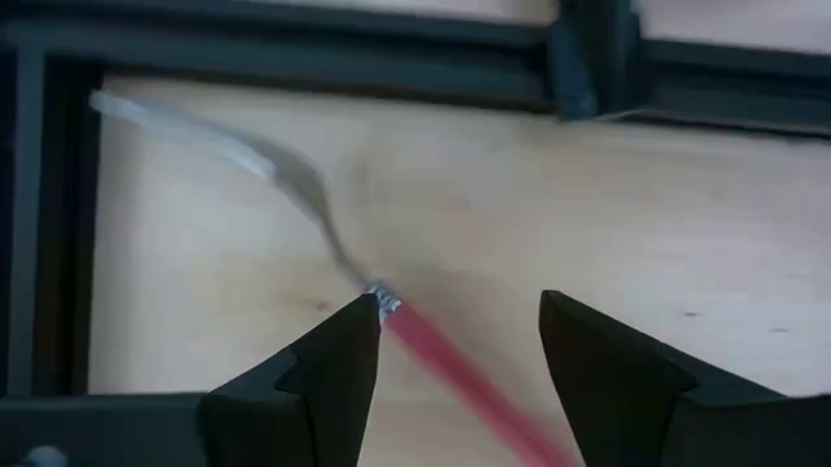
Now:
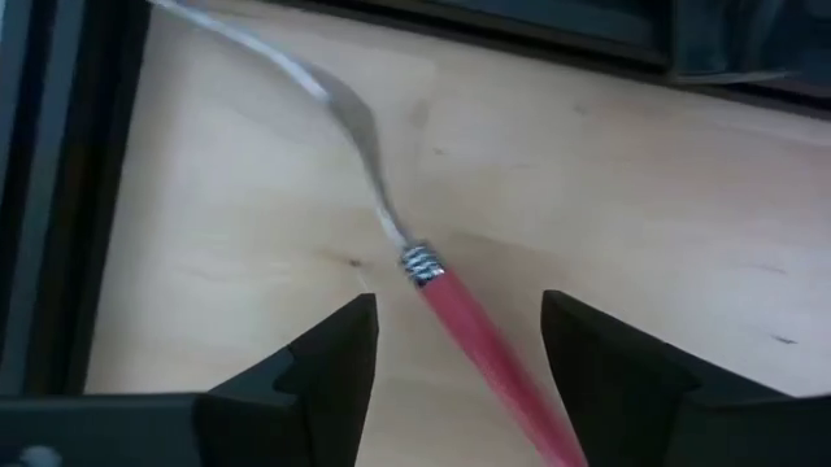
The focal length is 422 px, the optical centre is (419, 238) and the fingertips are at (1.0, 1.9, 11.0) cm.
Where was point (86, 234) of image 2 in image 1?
[69, 312]
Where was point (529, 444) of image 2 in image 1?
[505, 447]
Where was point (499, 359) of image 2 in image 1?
[464, 375]
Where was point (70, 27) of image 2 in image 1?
[32, 139]
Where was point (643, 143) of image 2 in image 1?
[556, 170]
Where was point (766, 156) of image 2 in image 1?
[659, 168]
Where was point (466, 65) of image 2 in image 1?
[393, 119]
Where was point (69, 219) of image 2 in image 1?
[52, 302]
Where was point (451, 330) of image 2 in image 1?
[418, 353]
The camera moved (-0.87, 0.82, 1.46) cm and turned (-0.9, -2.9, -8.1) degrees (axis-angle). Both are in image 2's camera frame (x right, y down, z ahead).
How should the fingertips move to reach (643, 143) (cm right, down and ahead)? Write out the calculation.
In image 1: (556, 170)
Lens distortion: small
Without the rotation = (556, 170) rotated by (0.9, 2.9, 8.1) degrees = (589, 184)
Parallax in x = 589 - 643 = -54 px
Pixels from centre = 589 - 419 = 170 px
Depth = (focal length · move right - pixels from centre · move ahead) / parallax = (422 · (-0.87) - 170 · 1.46) / (-54) = (-367.14 - 248.2) / (-54) = -615.34 / (-54) = 11.4 cm
Right of the camera = (x - centre x) · depth / focal length = (643 - 419) · 11.4 / 422 = 6.1 cm
Down from the camera = (y - centre y) · depth / focal length = (143 - 238) · 11.4 / 422 = -2.6 cm
Offset = (right, down, depth) - fingertips = (6.1, -2.6, 11.4) - (1.0, 1.9, 11.0) = (5.1, -4.5, 0.4) cm
Would the fingertips close on that exact spot? no
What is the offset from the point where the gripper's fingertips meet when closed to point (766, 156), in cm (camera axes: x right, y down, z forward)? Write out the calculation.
In image 1: (659, 168)
Lens distortion: small
Without the rotation = (659, 168) rotated by (0.9, 2.9, 8.1) degrees = (697, 196)
Parallax in x = 697 - 766 = -69 px
Pixels from centre = 697 - 419 = 278 px
Depth = (focal length · move right - pixels from centre · move ahead) / parallax = (422 · (-0.87) - 278 · 1.46) / (-69) = (-367.14 - 405.88) / (-69) = -773.02 / (-69) = 11.2 cm
Right of the camera ≈ 9.4 cm
Down from the camera ≈ -2.2 cm
Offset = (right, down, depth) - fingertips = (9.4, -2.2, 11.2) - (1.0, 1.9, 11.0) = (8.4, -4.1, 0.2) cm
Would the fingertips close on that exact spot? no
